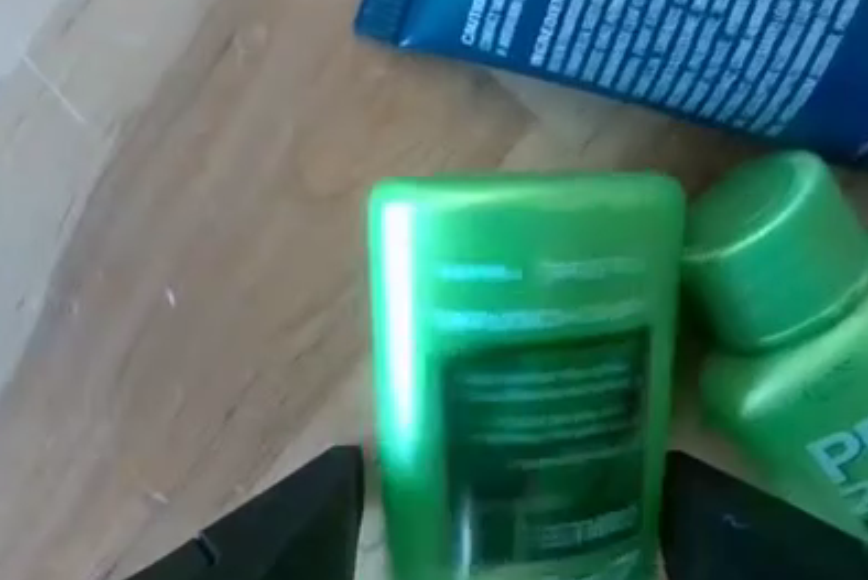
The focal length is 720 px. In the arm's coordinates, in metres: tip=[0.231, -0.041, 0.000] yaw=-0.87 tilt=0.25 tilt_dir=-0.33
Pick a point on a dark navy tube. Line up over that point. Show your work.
Dark navy tube: pixel (723, 54)
Spot straight below the gripper: (504, 492)
Gap right in the picture ~ 0.016 m
Gap up in the picture ~ 0.059 m
Picture right, in the arm's axes = (cos(yaw), sin(yaw)) = (cos(-0.87), sin(-0.87)) = (0.645, -0.764)
Picture up, in the arm's axes = (-sin(yaw), cos(yaw)) = (0.764, 0.645)
Move = gap right * picture right + gap up * picture up = 0.016 * (0.645, -0.764) + 0.059 * (0.764, 0.645) = (0.055, 0.026) m
New position = tip + move = (0.231, -0.041) + (0.055, 0.026) = (0.286, -0.015) m
Length of the move = sqrt(0.055**2 + 0.026**2) = 0.061 m
Already lined up (within 0.02 m)? 0.061 >= 0.02, so no
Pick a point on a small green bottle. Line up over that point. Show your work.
Small green bottle: pixel (525, 406)
Spot straight below the gripper: (504, 492)
Gap right in the picture ~ -0.008 m, ignoring height (the point only appears right of the landing spot because of the viewpoint)
Gap up in the picture ~ 0.023 m
Picture right, in the arm's axes = (cos(yaw), sin(yaw)) = (cos(-0.87), sin(-0.87)) = (0.645, -0.764)
Picture up, in the arm's axes = (-sin(yaw), cos(yaw)) = (0.764, 0.645)
Move = gap right * picture right + gap up * picture up = -0.008 * (0.645, -0.764) + 0.023 * (0.764, 0.645) = (0.012, 0.021) m
New position = tip + move = (0.231, -0.041) + (0.012, 0.021) = (0.243, -0.020) m
Length of the move = sqrt(0.012**2 + 0.021**2) = 0.024 m
Already lined up (within 0.02 m)? 0.024 >= 0.02, so no
